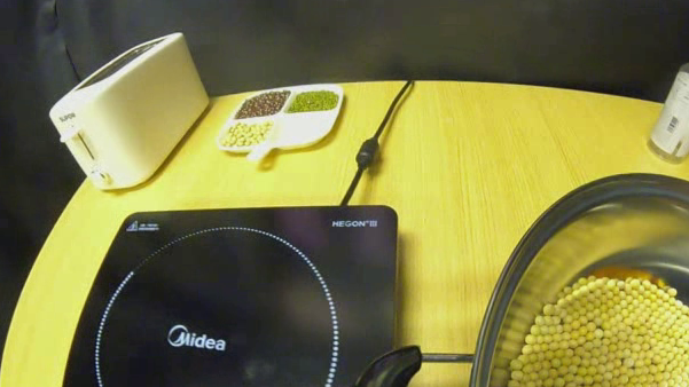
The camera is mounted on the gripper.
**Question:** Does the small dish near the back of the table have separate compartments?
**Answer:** Yes, the dish is divided into separate compartments.

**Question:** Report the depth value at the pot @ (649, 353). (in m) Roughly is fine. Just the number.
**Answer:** 0.14

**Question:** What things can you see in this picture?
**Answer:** A toaster, a divided dish of beans, a black cooktop, a cord, a dark pan of round yellowish beans or balls, and a clear container sit on a table.

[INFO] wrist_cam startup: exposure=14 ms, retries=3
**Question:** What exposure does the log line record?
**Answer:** 14 ms

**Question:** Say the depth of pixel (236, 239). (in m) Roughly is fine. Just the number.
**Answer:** 0.28

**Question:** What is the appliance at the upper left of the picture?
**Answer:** A white toaster

